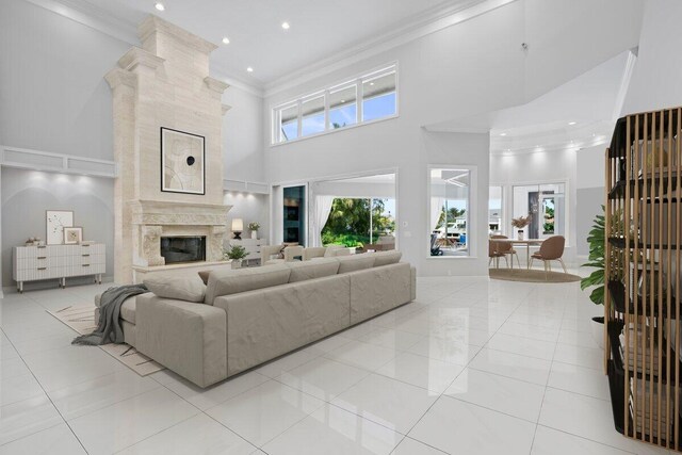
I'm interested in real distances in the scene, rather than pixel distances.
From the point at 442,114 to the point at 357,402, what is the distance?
6381 mm

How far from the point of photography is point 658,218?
2.04m

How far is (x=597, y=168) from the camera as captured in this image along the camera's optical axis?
29.6 ft

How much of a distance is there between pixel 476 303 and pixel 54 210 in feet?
26.7

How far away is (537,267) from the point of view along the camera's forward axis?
31.3 ft

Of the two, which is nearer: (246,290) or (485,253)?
(246,290)

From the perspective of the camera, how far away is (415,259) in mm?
7598

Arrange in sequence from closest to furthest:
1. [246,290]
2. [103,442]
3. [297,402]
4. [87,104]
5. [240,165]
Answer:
1. [103,442]
2. [297,402]
3. [246,290]
4. [87,104]
5. [240,165]

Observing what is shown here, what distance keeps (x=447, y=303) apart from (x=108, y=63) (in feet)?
28.3

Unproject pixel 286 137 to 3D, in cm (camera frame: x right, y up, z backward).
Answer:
(-177, 288, -1068)

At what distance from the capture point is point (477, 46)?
667 centimetres

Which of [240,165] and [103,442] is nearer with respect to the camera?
[103,442]

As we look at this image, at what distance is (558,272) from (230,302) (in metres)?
8.75

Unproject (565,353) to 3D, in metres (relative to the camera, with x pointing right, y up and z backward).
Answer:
(2.16, -1.21, -3.19)

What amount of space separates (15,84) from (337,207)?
945 centimetres

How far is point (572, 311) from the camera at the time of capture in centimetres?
472

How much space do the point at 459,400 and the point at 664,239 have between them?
163 cm

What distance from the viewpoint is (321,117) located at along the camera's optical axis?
31.9ft

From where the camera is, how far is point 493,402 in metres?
2.29

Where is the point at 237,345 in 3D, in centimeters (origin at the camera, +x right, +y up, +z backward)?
(-82, -93, -262)

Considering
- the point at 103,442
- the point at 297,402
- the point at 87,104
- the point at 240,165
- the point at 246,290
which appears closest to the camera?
the point at 103,442

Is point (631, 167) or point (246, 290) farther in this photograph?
point (246, 290)

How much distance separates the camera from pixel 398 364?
2.89 m
